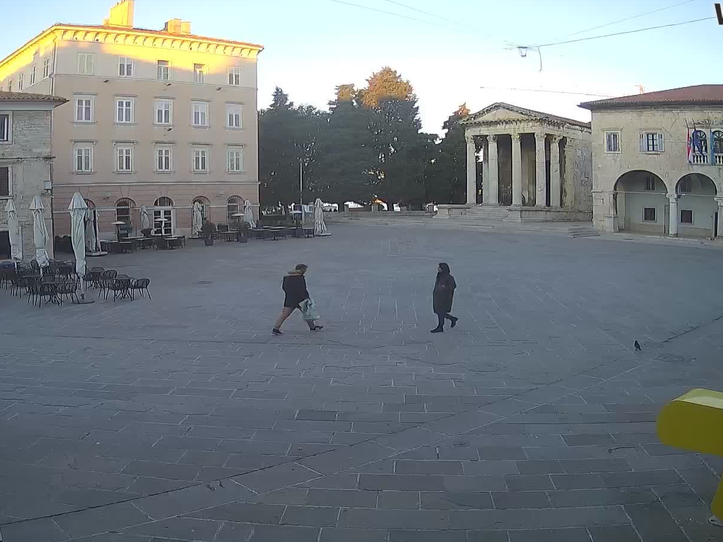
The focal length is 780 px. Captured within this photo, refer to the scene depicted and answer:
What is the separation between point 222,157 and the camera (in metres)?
44.3

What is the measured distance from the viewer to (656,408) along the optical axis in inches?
375

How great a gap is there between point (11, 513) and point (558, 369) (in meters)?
8.07

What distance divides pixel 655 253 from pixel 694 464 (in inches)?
1112

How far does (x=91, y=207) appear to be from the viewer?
38.8m

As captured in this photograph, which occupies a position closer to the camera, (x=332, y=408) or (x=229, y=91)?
(x=332, y=408)

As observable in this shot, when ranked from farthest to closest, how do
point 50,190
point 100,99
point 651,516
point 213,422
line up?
point 100,99, point 50,190, point 213,422, point 651,516

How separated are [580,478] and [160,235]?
112 ft

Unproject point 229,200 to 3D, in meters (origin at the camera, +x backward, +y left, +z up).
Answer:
(-45.05, 7.72, 4.10)

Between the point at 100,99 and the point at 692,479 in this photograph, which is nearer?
the point at 692,479

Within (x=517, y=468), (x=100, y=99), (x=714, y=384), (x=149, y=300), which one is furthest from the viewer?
(x=100, y=99)

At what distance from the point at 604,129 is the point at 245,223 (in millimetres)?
21608

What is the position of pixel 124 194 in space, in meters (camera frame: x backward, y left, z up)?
(-40.66, 12.60, 4.06)

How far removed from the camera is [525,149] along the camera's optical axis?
60716mm

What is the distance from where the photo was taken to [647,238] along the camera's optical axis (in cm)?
4247

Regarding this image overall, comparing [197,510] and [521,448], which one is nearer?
[197,510]

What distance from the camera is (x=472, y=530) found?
19.7 ft

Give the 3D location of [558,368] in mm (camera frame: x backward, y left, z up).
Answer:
(-11872, -2929, -1463)

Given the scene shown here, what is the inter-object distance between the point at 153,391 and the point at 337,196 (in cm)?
4940

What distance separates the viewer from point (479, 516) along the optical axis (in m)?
6.25

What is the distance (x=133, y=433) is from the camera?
8.36m

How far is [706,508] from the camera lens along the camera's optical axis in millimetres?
6428

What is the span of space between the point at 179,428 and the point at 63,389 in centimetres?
265
